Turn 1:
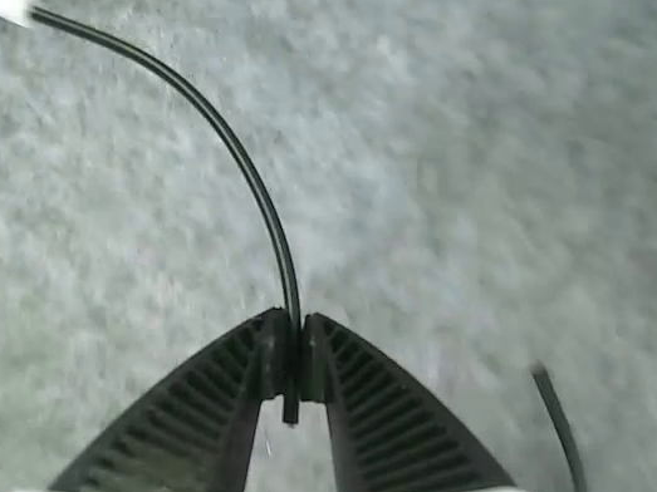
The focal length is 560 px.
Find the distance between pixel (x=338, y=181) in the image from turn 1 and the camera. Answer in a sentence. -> Looking through the camera, pixel (x=338, y=181) in the image from turn 1 is about 18.0 centimeters away.
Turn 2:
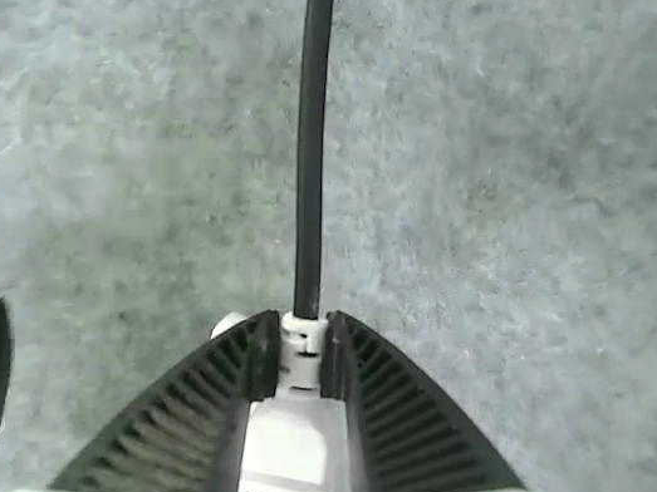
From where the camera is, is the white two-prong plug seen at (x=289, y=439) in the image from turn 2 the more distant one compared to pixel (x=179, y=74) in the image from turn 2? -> No
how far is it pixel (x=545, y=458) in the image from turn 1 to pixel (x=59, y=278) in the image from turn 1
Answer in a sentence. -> The distance from pixel (x=545, y=458) in the image from turn 1 to pixel (x=59, y=278) in the image from turn 1 is 18.9 centimeters.
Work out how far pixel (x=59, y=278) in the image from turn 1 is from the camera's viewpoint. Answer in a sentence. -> Measured from the camera, pixel (x=59, y=278) in the image from turn 1 is 19.0 centimeters away.
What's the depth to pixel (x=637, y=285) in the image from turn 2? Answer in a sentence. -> In camera coordinates, pixel (x=637, y=285) in the image from turn 2 has a depth of 20.5 centimeters.
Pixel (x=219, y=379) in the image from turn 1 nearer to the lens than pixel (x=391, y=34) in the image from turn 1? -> Yes
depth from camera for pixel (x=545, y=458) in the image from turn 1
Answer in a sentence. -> The scene depth at pixel (x=545, y=458) in the image from turn 1 is 21.8 centimeters.
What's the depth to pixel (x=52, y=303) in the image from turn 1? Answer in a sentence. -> Relative to the camera, pixel (x=52, y=303) in the image from turn 1 sits at a depth of 19.3 centimeters.
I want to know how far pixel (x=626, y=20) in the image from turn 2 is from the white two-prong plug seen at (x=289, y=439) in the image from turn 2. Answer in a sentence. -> A string stretched from pixel (x=626, y=20) in the image from turn 2 to the white two-prong plug seen at (x=289, y=439) in the image from turn 2 would measure 17.3 centimeters.
